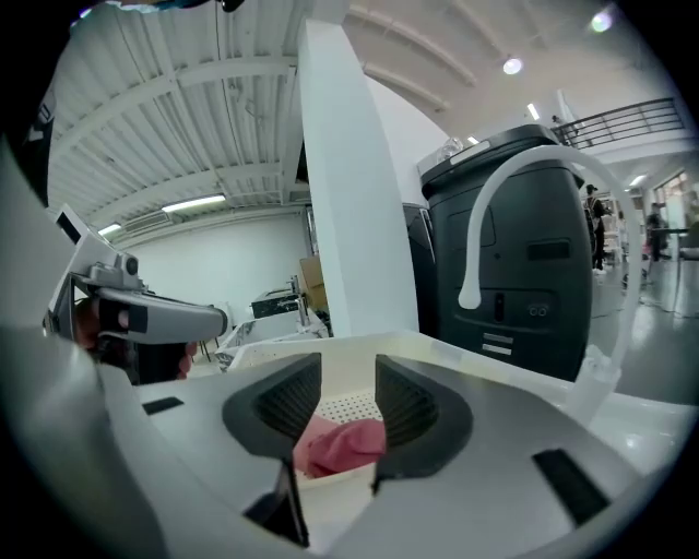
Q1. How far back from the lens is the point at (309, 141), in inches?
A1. 19.1 in

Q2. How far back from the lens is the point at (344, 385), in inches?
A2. 12.7 in

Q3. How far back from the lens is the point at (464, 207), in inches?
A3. 17.6 in

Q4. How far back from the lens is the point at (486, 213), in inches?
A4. 15.2 in

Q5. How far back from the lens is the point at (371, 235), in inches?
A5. 17.3 in

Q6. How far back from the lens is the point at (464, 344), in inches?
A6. 19.9 in

